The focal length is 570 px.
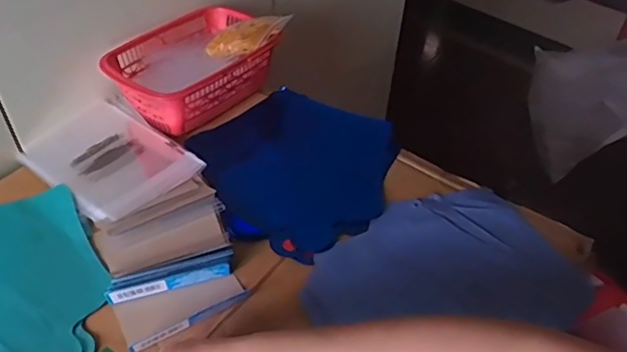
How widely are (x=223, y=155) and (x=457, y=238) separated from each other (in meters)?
0.29

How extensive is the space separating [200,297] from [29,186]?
0.26 m

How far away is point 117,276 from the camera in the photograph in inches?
21.68

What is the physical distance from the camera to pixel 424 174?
702mm

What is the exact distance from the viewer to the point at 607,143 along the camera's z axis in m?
2.18

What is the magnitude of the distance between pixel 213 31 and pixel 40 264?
0.42 metres

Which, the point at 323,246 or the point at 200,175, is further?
the point at 200,175

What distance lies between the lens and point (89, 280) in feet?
1.80

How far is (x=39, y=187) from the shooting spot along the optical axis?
25.28 inches

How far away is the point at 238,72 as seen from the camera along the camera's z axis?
0.72 metres

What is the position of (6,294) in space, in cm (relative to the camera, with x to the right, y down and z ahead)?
(-29.4, 11.3, 53.6)

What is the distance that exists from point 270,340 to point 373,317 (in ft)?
0.53

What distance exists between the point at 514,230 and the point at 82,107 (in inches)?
22.15

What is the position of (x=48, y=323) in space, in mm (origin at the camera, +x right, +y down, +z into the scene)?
(-244, 136, 515)

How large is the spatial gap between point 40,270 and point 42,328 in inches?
2.65

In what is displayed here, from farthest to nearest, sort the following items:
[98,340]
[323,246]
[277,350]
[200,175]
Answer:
[200,175]
[323,246]
[98,340]
[277,350]

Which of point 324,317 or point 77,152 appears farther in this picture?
point 77,152

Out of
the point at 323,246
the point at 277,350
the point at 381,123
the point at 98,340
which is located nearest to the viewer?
the point at 277,350

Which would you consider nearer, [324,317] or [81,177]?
[324,317]

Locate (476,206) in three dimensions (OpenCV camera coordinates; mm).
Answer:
(189, 36, 665)

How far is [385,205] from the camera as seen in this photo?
63.9 cm

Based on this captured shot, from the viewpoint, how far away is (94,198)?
2.010 ft

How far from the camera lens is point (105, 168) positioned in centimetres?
64.7
